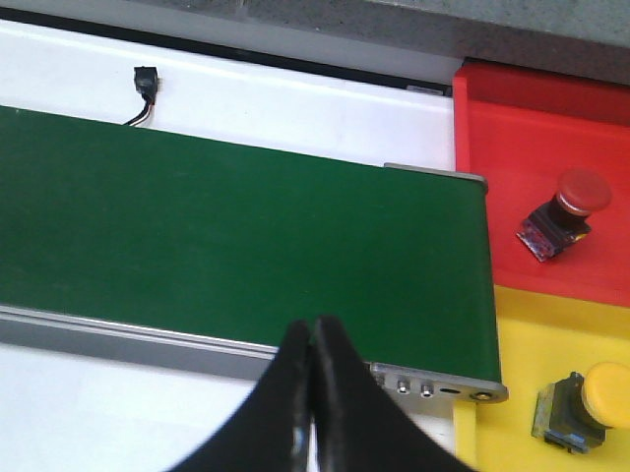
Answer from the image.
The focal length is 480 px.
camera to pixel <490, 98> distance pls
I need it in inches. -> ~19.8 in
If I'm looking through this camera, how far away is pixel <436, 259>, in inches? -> ~12.6 in
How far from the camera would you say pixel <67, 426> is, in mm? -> ~308 mm
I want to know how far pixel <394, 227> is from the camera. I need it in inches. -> ~13.0 in
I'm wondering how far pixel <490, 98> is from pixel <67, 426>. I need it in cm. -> ~46.7 cm
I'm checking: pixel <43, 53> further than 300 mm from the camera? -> Yes
